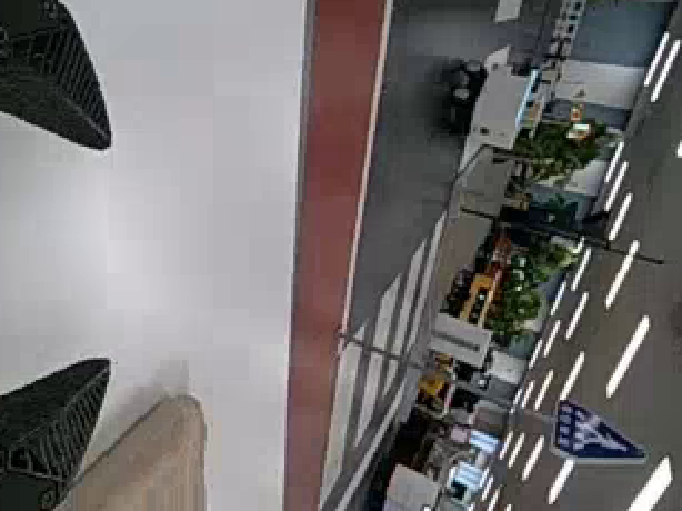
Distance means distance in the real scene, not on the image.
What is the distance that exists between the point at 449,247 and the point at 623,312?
266.7 cm

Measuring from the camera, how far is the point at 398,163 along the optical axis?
12.758ft

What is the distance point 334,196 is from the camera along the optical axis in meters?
2.872

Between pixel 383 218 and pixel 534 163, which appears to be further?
pixel 534 163

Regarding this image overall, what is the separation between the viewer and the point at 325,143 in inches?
98.74

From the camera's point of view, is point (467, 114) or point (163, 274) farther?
point (467, 114)

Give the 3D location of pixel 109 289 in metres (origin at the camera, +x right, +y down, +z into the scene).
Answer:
(-0.151, 0.022, 0.300)

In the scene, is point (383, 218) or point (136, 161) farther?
point (383, 218)

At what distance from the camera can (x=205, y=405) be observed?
444 mm

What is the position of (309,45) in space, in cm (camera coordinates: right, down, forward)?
(-13.7, -90.4, 205.8)

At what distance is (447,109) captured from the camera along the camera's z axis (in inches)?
193.92

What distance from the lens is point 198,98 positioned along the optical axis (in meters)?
0.313

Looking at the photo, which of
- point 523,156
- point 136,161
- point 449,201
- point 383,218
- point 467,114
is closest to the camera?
point 136,161

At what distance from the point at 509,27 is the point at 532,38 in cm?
281.8

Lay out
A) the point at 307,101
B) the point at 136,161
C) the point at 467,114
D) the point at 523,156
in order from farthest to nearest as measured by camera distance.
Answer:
the point at 523,156, the point at 467,114, the point at 307,101, the point at 136,161

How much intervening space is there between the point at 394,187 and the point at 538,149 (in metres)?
5.279

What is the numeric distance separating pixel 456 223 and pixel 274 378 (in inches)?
280.00

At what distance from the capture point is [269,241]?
46.4cm

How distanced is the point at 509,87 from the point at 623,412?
4113mm

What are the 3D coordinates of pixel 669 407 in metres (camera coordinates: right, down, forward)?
(3.079, 1.436, 4.827)

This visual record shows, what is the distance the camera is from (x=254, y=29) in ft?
1.125

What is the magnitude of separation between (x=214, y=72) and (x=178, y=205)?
9.5cm

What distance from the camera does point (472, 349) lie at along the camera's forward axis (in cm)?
746.0
